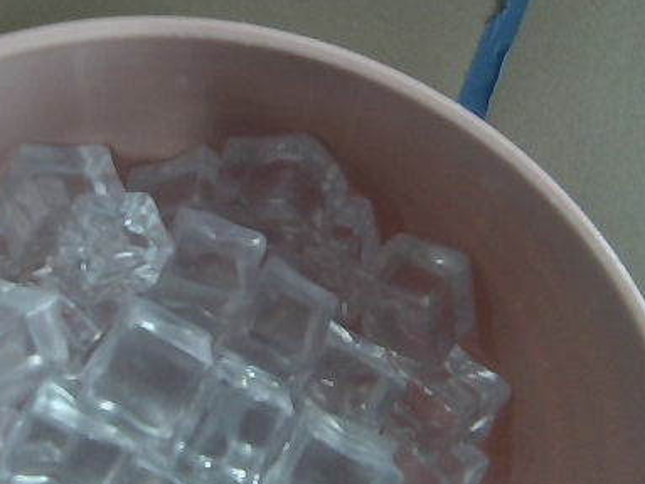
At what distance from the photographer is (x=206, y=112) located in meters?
0.17

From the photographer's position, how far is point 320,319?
189 millimetres

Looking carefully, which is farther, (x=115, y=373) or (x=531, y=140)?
(x=531, y=140)

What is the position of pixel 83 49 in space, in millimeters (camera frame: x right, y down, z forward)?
(-42, -34, 134)

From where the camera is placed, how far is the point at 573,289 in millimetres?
161

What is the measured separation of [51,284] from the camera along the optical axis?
175 mm

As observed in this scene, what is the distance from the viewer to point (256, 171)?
0.606 ft

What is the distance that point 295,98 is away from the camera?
15.8 cm

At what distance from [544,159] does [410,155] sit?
9.6 cm

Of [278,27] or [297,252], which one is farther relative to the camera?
[278,27]

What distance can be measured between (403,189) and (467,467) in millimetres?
77

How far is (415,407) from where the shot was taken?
0.20 m

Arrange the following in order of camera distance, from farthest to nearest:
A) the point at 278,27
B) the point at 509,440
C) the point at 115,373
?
the point at 278,27
the point at 509,440
the point at 115,373

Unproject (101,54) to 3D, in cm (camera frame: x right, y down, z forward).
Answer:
(-4.0, -3.4, 13.7)

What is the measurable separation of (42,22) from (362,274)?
0.12 metres

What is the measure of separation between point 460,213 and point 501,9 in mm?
97

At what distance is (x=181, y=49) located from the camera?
0.14 meters

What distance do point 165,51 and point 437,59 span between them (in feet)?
0.39

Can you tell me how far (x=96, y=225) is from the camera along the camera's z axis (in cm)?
17.4

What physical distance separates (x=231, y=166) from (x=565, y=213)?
0.254 ft

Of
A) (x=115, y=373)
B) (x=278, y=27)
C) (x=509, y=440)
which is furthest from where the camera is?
(x=278, y=27)

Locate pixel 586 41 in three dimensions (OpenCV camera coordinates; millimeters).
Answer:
(81, -62, 246)

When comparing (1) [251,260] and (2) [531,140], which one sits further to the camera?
(2) [531,140]
